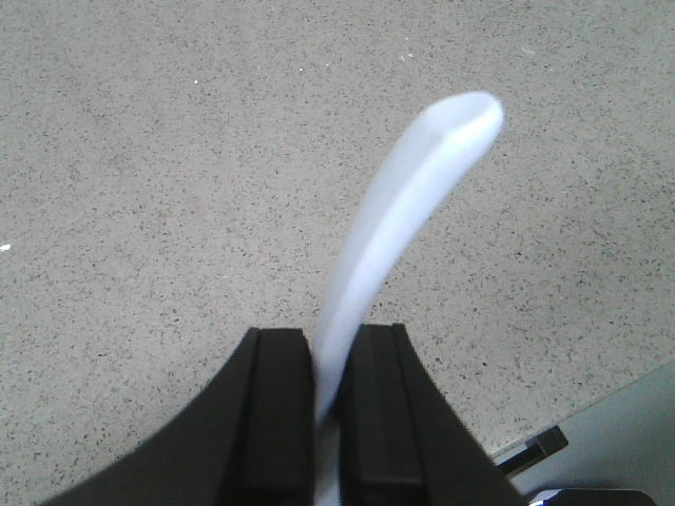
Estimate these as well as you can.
Which of the spot at pixel (x=108, y=341) and the pale blue spoon near (x=406, y=221) is at the greater distance from the camera? Answer in a sentence.
Comparing the pale blue spoon near (x=406, y=221) and the spot at pixel (x=108, y=341), the more distant object is the spot at pixel (x=108, y=341).
Is the spot at pixel (x=270, y=89) nearer to the camera than the spot at pixel (x=483, y=257), or the other way round? Answer in a sentence.
In this photo, of the spot at pixel (x=483, y=257) and the spot at pixel (x=270, y=89), the one closer to the camera is the spot at pixel (x=483, y=257).
the depth at the spot at pixel (x=50, y=180)? Give it in cm. Answer in a sentence.
The estimated depth of the spot at pixel (x=50, y=180) from the camera is 39 centimeters.
